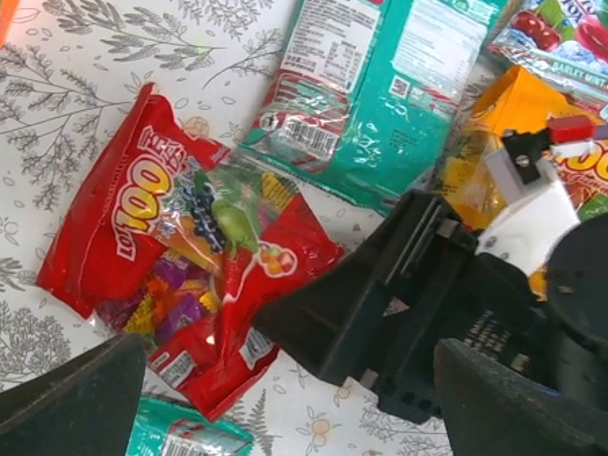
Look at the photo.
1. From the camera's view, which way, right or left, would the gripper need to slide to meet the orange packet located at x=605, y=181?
right
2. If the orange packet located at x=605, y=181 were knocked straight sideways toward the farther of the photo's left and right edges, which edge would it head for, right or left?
left
